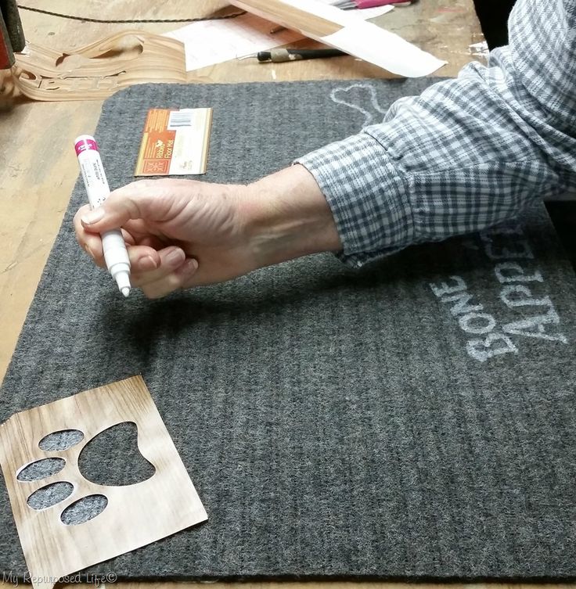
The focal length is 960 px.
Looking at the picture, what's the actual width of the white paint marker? 0.6 inches
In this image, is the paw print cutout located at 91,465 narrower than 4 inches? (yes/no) Yes
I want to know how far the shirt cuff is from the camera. 30.7 inches
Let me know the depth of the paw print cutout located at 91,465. 27.1 inches
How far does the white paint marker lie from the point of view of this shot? 30.1 inches
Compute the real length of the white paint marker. 5.2 inches
